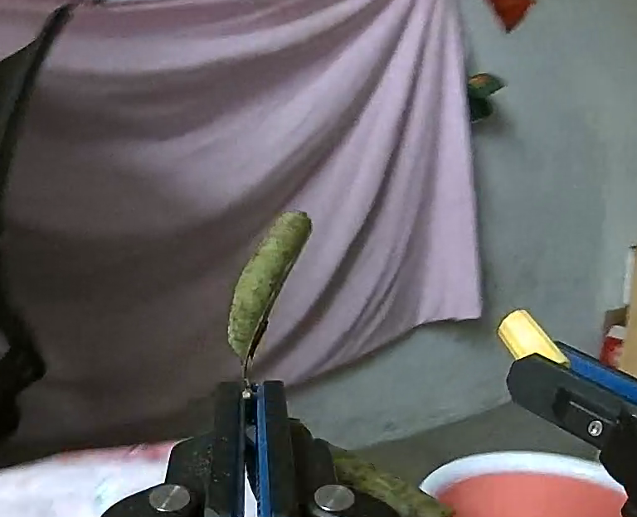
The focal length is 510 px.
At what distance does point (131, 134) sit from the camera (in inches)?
38.76

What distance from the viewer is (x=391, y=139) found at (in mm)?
1319

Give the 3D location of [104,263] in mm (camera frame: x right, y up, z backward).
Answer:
(-429, -8, -964)

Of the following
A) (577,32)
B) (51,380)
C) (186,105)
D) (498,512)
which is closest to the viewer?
(498,512)

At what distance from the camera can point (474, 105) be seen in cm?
149.3

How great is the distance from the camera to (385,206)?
1340 mm

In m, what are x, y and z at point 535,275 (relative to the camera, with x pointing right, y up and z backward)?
(0.838, -0.061, -1.835)

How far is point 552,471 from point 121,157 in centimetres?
93.7

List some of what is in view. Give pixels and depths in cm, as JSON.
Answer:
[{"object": "leafy twig", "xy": [265, 278], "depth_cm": 14.7}]

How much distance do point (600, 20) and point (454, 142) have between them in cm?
150.7

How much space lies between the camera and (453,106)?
4.657ft

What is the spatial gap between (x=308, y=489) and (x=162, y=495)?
0.085 ft

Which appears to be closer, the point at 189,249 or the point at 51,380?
the point at 51,380

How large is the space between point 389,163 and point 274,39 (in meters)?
0.440

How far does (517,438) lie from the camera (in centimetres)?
157.0

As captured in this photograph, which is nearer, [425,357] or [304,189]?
[304,189]

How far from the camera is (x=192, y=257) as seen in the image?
1079 millimetres

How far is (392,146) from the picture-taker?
132.8cm
